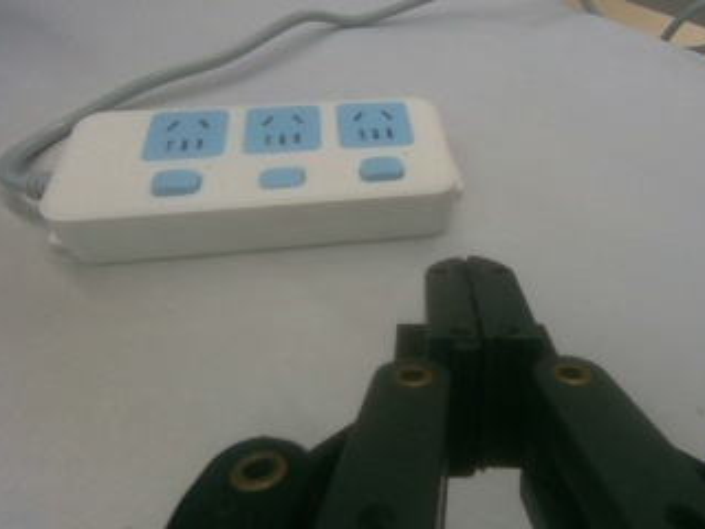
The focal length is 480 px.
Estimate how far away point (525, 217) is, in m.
0.237
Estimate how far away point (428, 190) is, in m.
0.203
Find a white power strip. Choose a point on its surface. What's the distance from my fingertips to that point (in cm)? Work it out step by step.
Where the fingertips would meet: at (460, 292), depth ≈ 11.2 cm
White power strip: at (181, 181), depth ≈ 19.2 cm
Ahead = object depth - fingertip depth = 19.2 - 11.2 = 8.0 cm
Right of the fingertips ≈ -10.6 cm
Down from the fingertips ≈ -4.0 cm
Total distance = sqrt(ahead^2 + right^2 + down^2) = sqrt(8.0^2 + (-10.6)^2 + (-4.0)^2) = 13.9 cm
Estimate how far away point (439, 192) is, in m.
0.203
